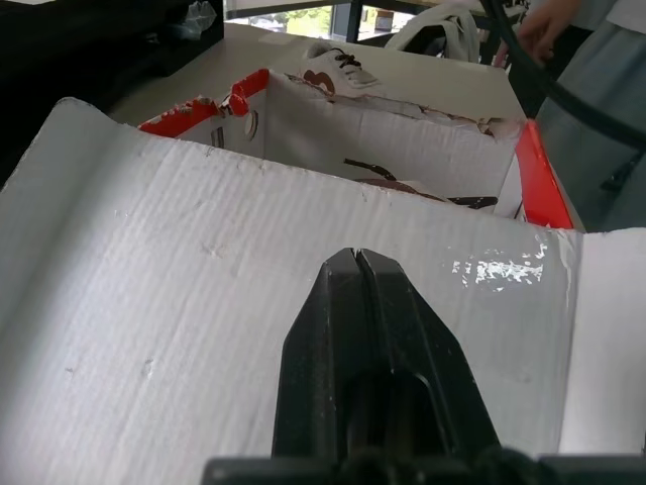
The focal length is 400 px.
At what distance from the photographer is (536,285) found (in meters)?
0.129

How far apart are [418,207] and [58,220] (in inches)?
5.17

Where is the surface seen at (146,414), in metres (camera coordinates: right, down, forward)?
(-0.054, 0.052, 0.123)

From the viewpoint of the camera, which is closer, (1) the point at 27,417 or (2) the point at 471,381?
(2) the point at 471,381

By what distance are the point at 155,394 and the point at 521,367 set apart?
0.370 ft

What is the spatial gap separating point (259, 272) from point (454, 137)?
0.593 feet

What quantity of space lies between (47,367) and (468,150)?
248 millimetres

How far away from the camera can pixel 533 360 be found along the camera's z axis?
0.395ft

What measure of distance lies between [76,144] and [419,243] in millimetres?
132

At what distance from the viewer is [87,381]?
0.127m

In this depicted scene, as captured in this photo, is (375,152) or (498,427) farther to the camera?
(375,152)

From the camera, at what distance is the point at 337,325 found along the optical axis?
66 mm

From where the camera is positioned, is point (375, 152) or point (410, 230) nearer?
point (410, 230)

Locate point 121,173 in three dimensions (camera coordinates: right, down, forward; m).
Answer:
(-0.078, -0.028, 0.155)

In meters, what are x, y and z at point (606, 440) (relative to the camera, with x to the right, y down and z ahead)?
(0.074, 0.051, 0.103)

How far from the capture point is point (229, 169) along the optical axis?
6.07 inches

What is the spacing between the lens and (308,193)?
14.9cm

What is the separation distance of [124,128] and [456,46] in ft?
2.805

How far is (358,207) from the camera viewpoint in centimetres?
14.4

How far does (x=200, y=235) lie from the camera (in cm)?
14.4

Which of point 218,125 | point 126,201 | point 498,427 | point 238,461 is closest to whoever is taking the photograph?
point 238,461

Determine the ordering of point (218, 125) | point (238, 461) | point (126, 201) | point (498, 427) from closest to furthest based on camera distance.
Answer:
point (238, 461) < point (498, 427) < point (126, 201) < point (218, 125)

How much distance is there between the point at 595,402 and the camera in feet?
0.357
